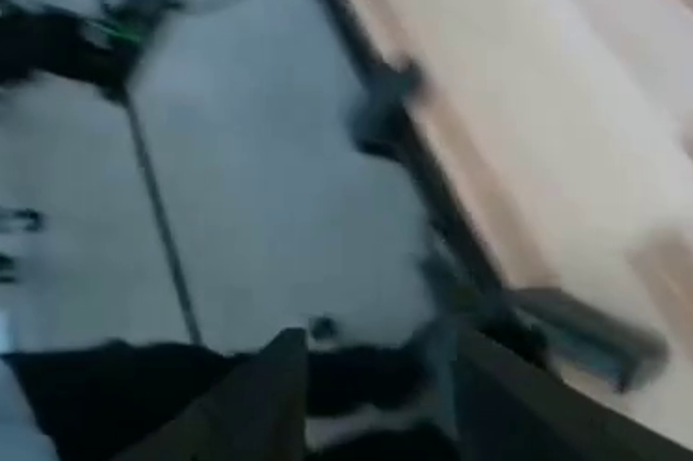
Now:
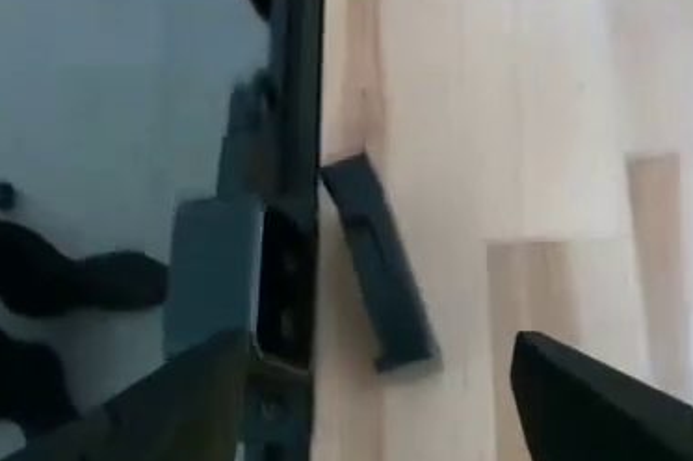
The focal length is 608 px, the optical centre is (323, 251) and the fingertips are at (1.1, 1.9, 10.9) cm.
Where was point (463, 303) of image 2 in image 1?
[638, 306]
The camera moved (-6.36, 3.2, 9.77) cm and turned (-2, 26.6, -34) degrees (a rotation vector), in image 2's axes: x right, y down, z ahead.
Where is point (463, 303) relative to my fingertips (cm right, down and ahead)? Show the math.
In image 1: (638, 306)
Lens distortion: small
Without the rotation = (638, 306) rotated by (2, -26.6, 34) degrees = (277, 353)
Disparity in x = 277 - 463 = -186 px
Pixels from centre = 277 - 323 = -46 px
Depth = (focal length * move right - pixels from centre * move ahead) / disparity = (608 * (-6.36) - (-46) * 9.77) / (-186) = (-3866.88 - (-449.42)) / (-186) = -3417.46 / (-186) = 18.4 cm
Right of the camera = (x - centre x) * depth / focal length = (463 - 323) * 18.4 / 608 = 4.2 cm
Down from the camera = (y - centre y) * depth / focal length = (303 - 251) * 18.4 / 608 = 1.6 cm
Offset = (right, down, depth) - fingertips = (4.2, 1.6, 18.4) - (1.1, 1.9, 10.9) = (3.1, -0.3, 7.5) cm
Between the fingers? no
